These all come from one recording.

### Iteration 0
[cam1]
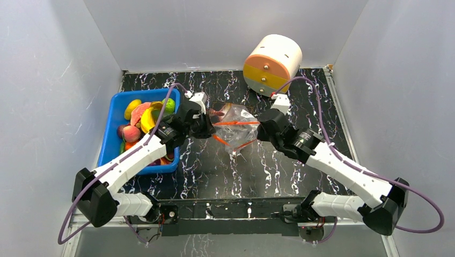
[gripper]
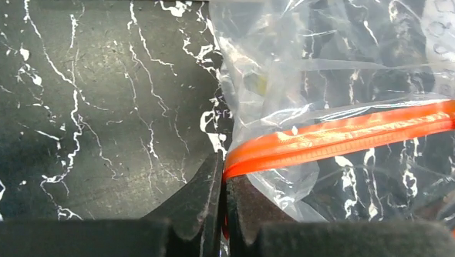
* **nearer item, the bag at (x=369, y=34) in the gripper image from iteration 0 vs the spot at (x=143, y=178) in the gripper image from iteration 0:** spot at (x=143, y=178) in the gripper image from iteration 0
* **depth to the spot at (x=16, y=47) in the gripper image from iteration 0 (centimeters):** 25.3

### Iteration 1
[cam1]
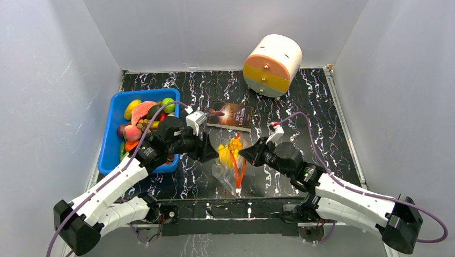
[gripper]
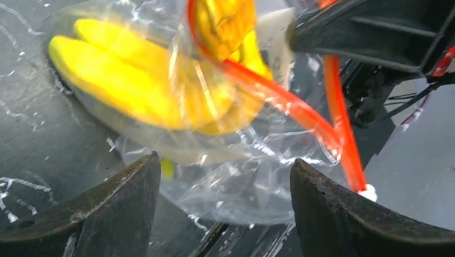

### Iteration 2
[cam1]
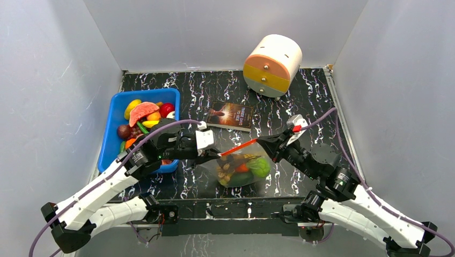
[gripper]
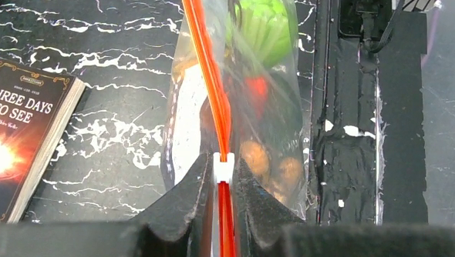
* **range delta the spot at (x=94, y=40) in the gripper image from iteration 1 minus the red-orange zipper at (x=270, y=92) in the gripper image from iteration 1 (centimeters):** 5.9
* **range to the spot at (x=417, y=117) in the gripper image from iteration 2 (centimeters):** 40.3
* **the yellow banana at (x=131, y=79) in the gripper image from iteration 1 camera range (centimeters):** 24.0
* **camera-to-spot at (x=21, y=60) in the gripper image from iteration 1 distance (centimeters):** 26.9
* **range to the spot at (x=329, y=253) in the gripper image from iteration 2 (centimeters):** 3.2
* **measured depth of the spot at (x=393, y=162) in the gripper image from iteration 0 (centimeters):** 44.5
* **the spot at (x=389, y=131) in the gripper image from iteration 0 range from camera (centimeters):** 13.6
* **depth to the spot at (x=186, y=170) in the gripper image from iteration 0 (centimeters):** 31.8
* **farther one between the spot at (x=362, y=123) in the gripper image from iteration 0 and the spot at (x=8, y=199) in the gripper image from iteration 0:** spot at (x=8, y=199) in the gripper image from iteration 0
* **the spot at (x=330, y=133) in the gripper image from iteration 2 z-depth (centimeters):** 40.9
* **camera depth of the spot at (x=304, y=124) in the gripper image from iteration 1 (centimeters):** 20.9
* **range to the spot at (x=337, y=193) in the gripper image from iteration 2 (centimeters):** 38.8
